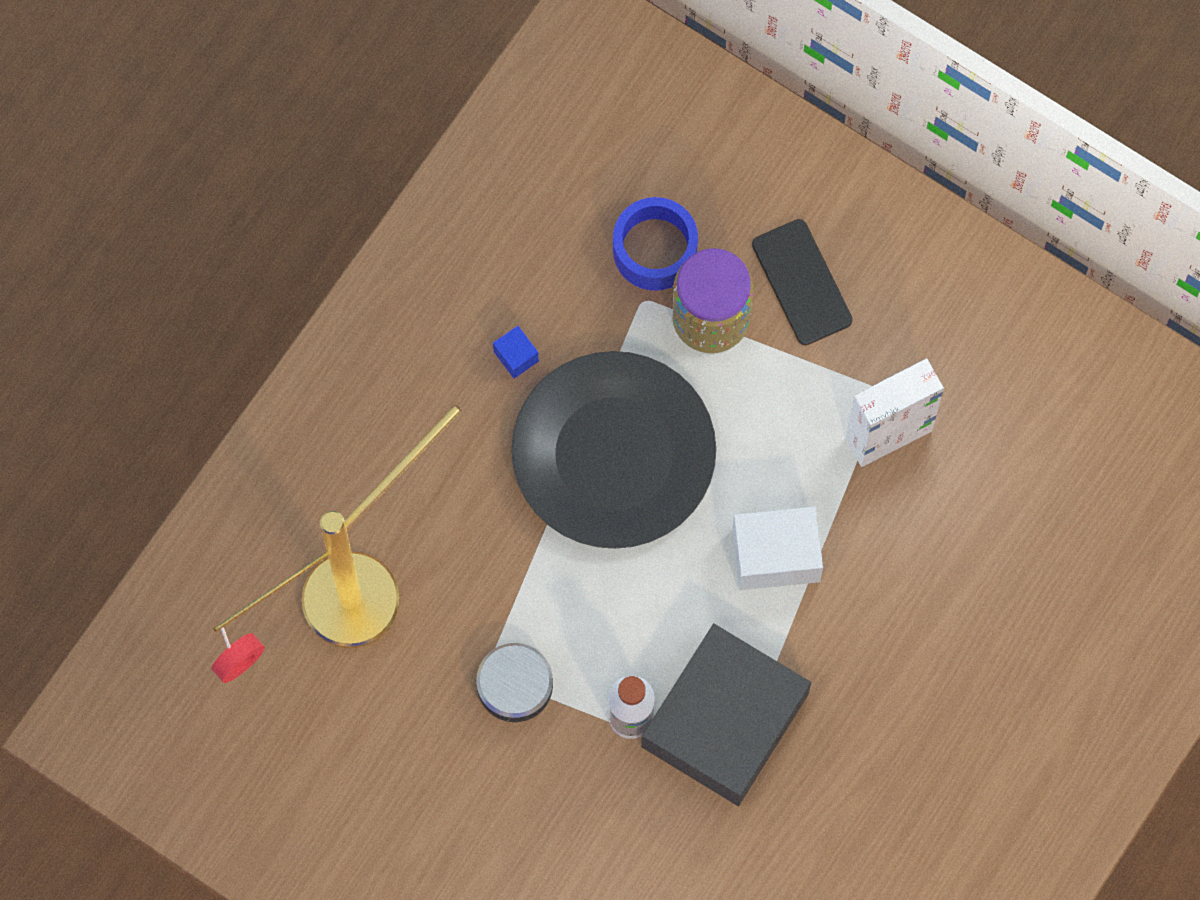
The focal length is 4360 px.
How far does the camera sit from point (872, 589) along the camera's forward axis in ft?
16.127

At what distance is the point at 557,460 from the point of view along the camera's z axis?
4951 mm

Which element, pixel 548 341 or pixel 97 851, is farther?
pixel 97 851

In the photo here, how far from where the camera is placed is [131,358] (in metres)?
5.660

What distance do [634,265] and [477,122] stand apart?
0.267 metres

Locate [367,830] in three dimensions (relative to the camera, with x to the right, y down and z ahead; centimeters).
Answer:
(-25.8, 42.2, 484.3)

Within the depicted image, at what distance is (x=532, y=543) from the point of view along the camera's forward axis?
493.0 centimetres

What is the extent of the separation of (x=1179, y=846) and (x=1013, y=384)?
2.655 ft

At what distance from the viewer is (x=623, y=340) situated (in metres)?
4.993

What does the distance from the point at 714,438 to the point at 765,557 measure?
16.6 cm

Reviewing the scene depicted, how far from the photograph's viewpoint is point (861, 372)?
498.3cm

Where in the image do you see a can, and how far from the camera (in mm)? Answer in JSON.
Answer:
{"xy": [514, 682], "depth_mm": 4851}

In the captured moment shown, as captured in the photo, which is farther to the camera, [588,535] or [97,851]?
[97,851]

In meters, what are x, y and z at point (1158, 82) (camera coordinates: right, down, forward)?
(0.737, -0.485, 5.760)

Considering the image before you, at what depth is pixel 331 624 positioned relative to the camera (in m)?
4.891

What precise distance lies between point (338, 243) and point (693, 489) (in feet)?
3.109

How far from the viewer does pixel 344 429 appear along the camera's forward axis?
16.291 feet

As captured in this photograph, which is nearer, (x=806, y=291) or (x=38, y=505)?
(x=806, y=291)
